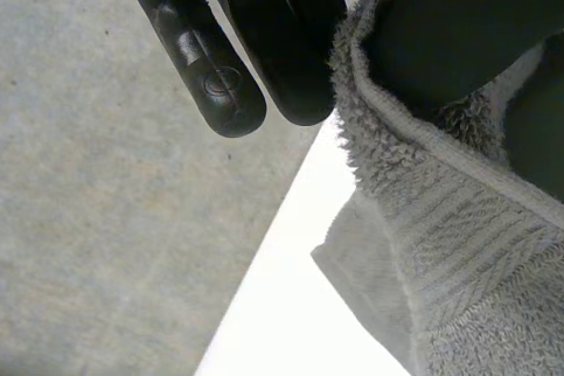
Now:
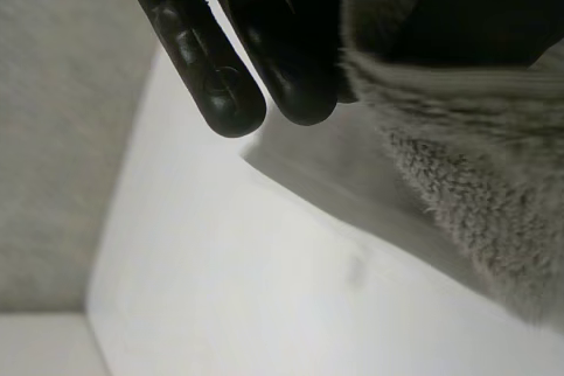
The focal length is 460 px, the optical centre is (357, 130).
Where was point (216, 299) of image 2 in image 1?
out of view
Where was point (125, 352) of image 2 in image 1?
out of view
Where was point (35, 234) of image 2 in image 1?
[152, 319]
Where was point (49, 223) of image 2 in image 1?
[167, 311]
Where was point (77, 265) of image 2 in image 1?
[181, 363]
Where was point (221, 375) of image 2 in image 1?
out of view
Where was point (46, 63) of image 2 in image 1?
[204, 148]
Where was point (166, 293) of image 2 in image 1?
out of view
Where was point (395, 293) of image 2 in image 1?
out of view
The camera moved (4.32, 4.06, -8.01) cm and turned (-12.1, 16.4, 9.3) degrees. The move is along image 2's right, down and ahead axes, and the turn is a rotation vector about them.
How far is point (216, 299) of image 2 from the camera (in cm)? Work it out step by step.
Same point in image 1: out of view, so can't triangulate
Depth ≈ 40.1 cm
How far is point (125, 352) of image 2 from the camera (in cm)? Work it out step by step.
Same point in image 1: out of view, so can't triangulate
Depth ≈ 53.2 cm
